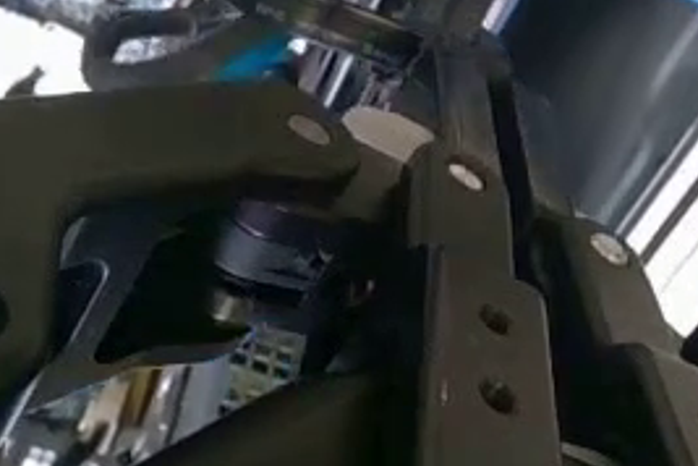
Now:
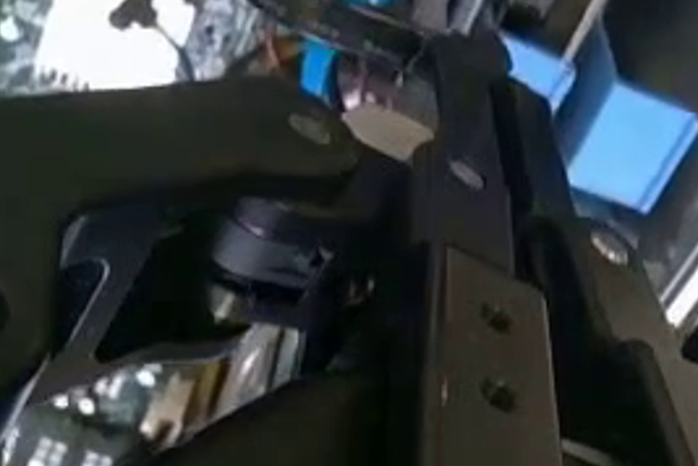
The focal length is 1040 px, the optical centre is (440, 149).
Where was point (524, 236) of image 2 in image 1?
on the gripper
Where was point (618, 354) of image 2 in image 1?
on the gripper
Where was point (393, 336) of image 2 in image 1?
on the gripper
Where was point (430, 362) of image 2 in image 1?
on the gripper
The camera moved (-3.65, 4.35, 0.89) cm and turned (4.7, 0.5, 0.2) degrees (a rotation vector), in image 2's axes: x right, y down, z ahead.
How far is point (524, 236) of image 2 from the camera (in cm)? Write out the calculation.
Match in image 1: it moves with the camera, so can't triangulate
Depth ~ 12.9 cm
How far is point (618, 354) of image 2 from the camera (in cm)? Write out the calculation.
Match in image 1: it moves with the camera, so can't triangulate
Depth ~ 10.3 cm
